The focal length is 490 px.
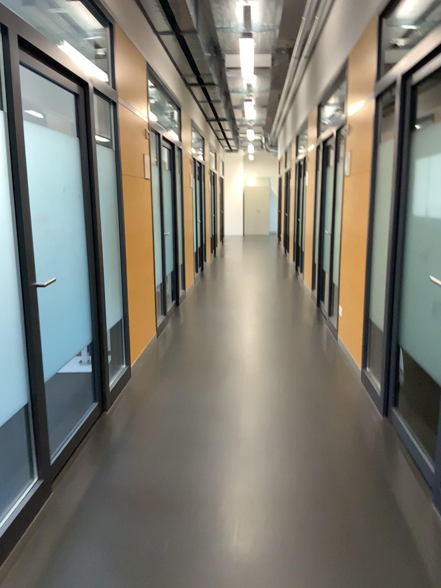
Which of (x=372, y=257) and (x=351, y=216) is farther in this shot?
(x=351, y=216)

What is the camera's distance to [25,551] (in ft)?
6.54

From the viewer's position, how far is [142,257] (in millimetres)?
4051

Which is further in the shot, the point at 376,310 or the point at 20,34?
the point at 376,310

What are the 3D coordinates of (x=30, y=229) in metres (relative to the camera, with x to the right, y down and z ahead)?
(-0.84, -0.27, 2.14)

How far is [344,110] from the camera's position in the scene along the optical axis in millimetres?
4371

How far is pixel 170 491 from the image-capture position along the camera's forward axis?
2369mm

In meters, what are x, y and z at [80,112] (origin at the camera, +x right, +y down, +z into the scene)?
(-0.84, -1.07, 2.93)

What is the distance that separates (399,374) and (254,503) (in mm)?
1848

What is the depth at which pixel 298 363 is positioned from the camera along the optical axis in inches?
165

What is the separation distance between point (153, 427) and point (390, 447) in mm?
1406

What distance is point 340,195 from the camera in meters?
4.49

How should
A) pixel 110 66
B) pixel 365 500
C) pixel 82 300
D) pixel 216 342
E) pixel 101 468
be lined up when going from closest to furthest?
pixel 365 500, pixel 101 468, pixel 82 300, pixel 110 66, pixel 216 342

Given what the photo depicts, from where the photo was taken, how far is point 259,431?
9.76ft

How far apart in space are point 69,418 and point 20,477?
37 cm

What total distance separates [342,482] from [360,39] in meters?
3.45

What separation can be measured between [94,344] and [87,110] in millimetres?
1439

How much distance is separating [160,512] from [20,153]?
1.69 m

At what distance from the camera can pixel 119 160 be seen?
12.1ft

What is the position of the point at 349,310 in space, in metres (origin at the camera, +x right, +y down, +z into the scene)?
(1.06, 0.15, 4.05)

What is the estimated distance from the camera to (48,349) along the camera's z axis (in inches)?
94.6

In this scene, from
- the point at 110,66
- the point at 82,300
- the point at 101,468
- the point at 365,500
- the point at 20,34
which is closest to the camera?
the point at 20,34

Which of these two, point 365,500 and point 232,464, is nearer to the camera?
point 365,500
